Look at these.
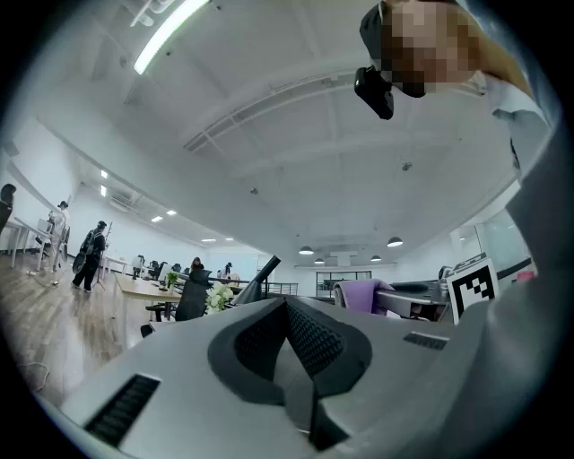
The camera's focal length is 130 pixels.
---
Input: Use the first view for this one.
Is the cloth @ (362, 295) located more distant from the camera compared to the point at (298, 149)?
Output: Nope.
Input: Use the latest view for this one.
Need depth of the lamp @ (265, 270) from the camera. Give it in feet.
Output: 2.0
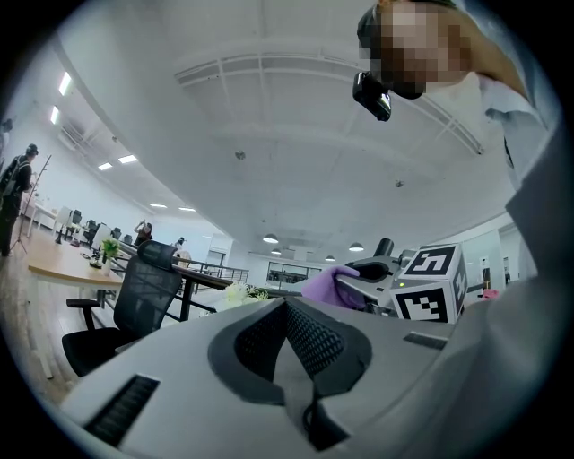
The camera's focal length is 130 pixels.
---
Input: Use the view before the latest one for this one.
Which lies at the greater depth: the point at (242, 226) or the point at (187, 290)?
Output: point at (242, 226)
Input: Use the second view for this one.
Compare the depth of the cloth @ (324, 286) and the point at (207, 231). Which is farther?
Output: point at (207, 231)
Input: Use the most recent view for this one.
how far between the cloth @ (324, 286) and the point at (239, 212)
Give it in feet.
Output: 15.8
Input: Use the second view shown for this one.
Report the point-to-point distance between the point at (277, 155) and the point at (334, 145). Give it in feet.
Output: 4.1
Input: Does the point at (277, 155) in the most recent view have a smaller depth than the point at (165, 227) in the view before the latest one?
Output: Yep.
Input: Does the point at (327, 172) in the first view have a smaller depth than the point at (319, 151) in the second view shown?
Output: Nope.
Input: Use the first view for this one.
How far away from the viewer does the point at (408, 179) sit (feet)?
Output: 8.7
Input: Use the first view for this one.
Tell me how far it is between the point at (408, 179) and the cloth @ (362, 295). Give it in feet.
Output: 13.4
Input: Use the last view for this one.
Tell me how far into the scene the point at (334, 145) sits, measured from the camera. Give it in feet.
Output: 7.8
